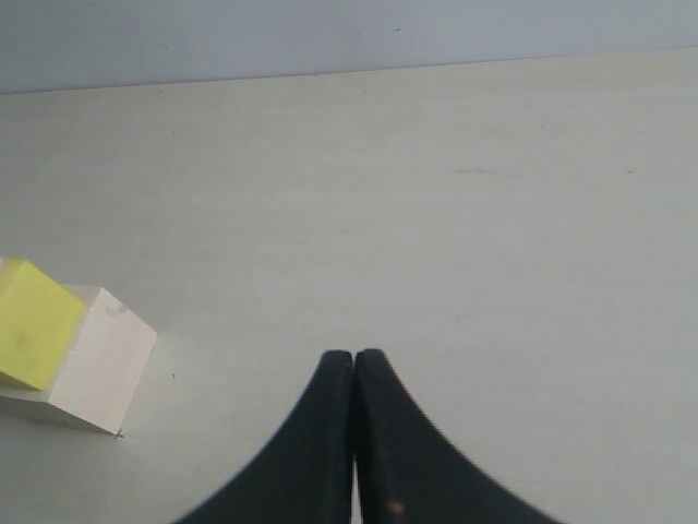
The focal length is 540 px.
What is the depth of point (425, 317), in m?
0.400
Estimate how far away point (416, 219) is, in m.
0.451
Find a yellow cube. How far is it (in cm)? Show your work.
Pixel: (39, 311)
Edges: (41, 272), (41, 389)
Size in pixels = 389 - 272 = 117 px
Physical size: about 7.1 cm
Depth = focal length * physical size / size in pixels = 540 * 7.1 / 117 = 32.8 cm
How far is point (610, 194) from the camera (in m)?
0.427
